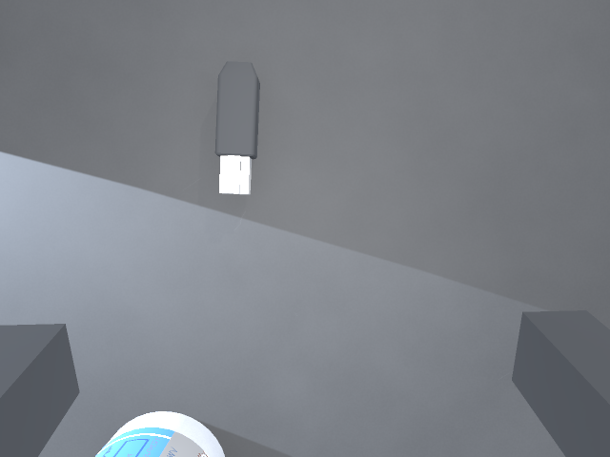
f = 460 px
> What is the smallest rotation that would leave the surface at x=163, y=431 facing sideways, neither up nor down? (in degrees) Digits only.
1
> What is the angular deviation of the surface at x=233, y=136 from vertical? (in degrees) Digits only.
90
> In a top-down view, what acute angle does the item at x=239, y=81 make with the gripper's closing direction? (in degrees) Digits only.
86
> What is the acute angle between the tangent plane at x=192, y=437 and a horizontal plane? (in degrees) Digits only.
89
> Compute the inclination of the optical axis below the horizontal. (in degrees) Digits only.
88
